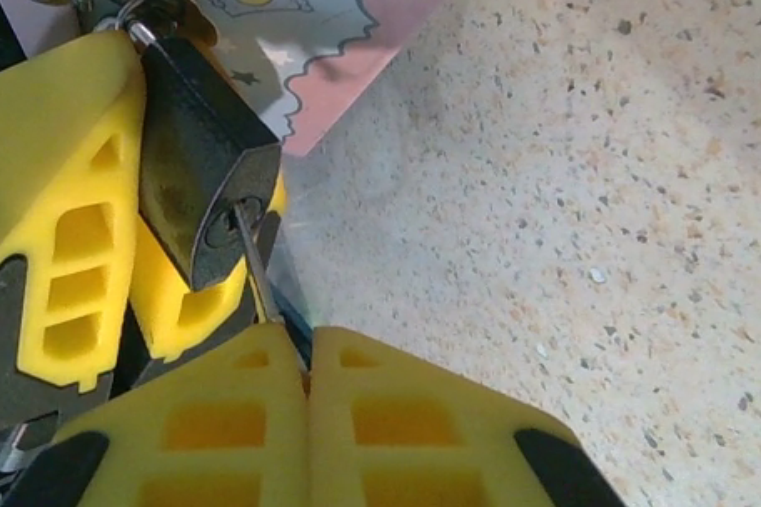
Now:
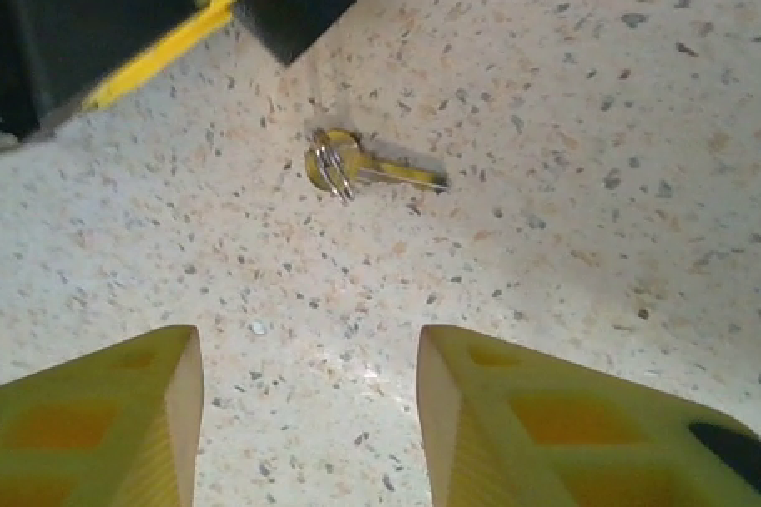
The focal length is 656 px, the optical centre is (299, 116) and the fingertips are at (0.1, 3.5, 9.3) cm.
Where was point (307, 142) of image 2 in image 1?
[580, 53]
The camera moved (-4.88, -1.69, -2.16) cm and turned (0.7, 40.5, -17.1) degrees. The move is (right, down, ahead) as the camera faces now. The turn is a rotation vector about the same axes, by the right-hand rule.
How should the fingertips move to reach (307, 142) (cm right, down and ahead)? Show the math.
In image 1: (580, 53)
Lens distortion: small
Corrected for the turn = (580, 53) rotated by (-0.7, -40.5, 17.1) degrees = (106, 76)
Shift in x = 106 - 307 = -201 px
Pixels from centre = 106 - 299 = -193 px
Depth = (focal length * move right - pixels from centre * move ahead) / shift = (656 * (-4.88) - (-193) * (-2.16)) / (-201) = (-3201.28 - 416.88) / (-201) = -3618.16 / (-201) = 18.0 cm
Right of the camera = (x - centre x) * depth / focal length = (307 - 299) * 18.0 / 656 = 0.2 cm
Down from the camera = (y - centre y) * depth / focal length = (142 - 116) * 18.0 / 656 = 0.7 cm
From the fingertips = (right, down, depth) - fingertips = (0.2, 0.7, 18.0) - (0.1, 3.5, 9.3) = (0.1, -2.8, 8.7) cm
Is that point where the fingertips would close? no
